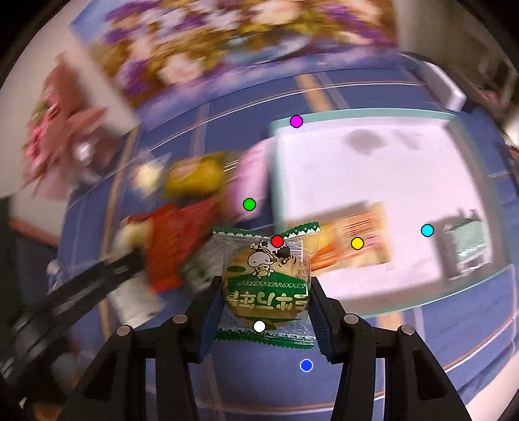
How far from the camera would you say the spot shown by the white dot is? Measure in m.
0.099 metres
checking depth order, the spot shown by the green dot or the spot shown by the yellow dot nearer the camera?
the spot shown by the yellow dot
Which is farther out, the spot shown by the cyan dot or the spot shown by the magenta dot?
the spot shown by the magenta dot
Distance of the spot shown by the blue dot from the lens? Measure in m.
0.163 metres
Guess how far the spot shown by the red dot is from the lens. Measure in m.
0.111 metres
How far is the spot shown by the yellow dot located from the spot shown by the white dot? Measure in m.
0.102 metres
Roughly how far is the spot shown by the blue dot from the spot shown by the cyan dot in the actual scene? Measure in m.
0.193 metres
